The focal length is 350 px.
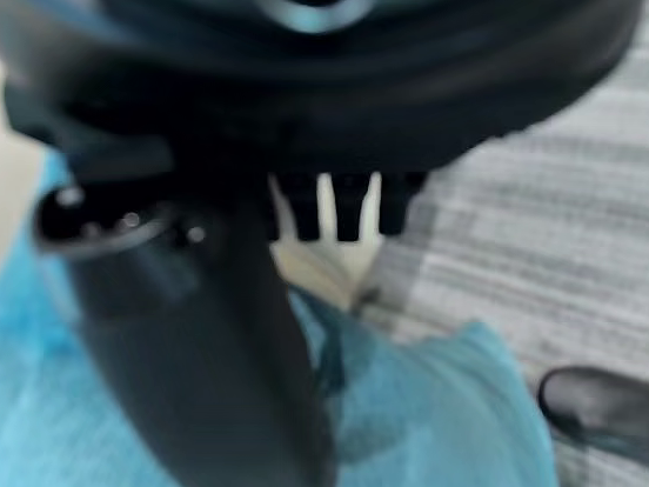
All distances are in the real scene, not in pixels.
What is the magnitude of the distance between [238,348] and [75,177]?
4.1 cm

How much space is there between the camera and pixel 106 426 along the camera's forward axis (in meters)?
0.09

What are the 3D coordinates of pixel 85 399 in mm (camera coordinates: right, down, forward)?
(-59, 38, 91)

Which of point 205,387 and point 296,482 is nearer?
point 205,387

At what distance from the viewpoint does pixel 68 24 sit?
0.147ft

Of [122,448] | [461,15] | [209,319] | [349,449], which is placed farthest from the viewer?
[349,449]

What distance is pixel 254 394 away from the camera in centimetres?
7.7

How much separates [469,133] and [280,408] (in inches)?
2.79

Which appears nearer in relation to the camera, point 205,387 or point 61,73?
point 61,73

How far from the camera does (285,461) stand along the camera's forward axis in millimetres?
87

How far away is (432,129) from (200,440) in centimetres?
7.8

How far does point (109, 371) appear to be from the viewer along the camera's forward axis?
0.216 feet

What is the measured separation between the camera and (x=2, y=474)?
84 mm

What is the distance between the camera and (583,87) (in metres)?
0.06

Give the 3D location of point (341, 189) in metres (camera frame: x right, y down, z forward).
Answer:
(0.005, -0.016, 0.106)

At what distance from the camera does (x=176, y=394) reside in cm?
7.0

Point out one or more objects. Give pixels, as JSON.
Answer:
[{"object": "cushion", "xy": [439, 428]}]
